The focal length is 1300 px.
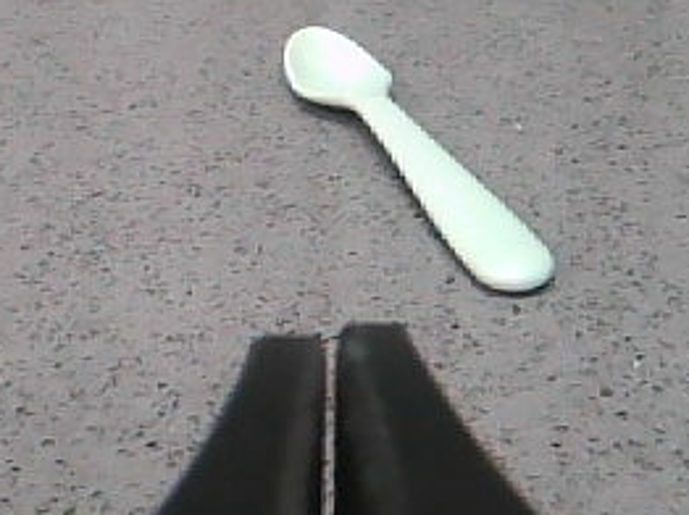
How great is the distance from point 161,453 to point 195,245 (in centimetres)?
8.2

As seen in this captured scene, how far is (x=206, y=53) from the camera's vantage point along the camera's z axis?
0.464 metres

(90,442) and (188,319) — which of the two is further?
(188,319)

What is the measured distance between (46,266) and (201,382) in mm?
68

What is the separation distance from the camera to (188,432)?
28.9cm

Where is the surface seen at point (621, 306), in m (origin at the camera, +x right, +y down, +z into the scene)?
(0.068, 0.012, 0.327)

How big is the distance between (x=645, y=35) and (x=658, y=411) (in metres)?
0.215

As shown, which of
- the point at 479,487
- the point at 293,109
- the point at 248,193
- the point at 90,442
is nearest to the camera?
the point at 479,487

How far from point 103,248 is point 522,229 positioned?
112 mm

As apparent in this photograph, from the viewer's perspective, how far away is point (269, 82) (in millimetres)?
442

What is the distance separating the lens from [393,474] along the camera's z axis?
3.65 inches

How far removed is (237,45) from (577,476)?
0.245 metres

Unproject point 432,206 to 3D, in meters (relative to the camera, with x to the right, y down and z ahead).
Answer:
(0.024, -0.014, 0.356)

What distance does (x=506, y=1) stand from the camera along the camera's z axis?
1.651ft

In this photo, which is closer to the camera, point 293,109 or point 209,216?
point 209,216

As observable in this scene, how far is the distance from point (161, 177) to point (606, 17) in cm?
19.5

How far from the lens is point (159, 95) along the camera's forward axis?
1.430ft

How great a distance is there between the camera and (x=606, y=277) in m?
0.337

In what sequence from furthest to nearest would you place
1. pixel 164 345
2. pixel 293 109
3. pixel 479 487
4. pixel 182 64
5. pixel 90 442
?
pixel 182 64 > pixel 293 109 > pixel 164 345 > pixel 90 442 > pixel 479 487

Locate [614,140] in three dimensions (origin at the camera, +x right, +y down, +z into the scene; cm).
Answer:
(8.3, -3.6, 40.1)

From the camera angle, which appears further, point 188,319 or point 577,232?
point 577,232

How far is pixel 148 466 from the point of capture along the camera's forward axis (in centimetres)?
28.0

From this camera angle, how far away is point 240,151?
15.75 inches
